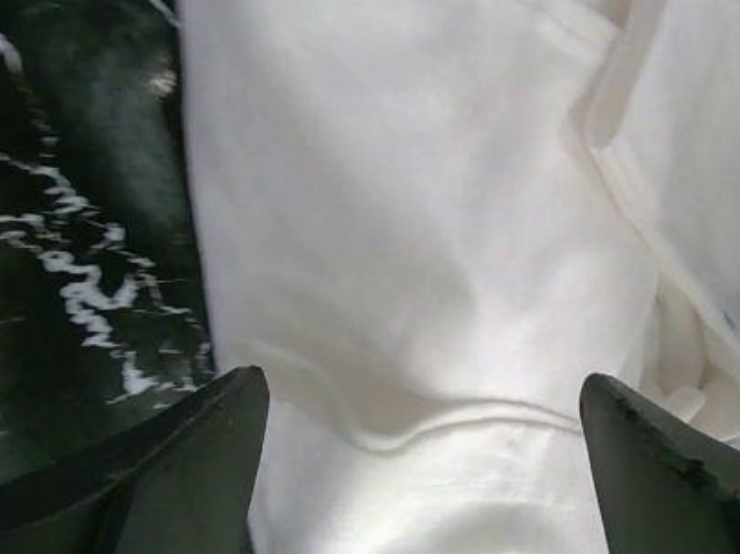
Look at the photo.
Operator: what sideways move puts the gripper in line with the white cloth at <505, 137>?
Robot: 2.0 cm to the right.
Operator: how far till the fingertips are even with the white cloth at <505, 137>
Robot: 6.8 cm.
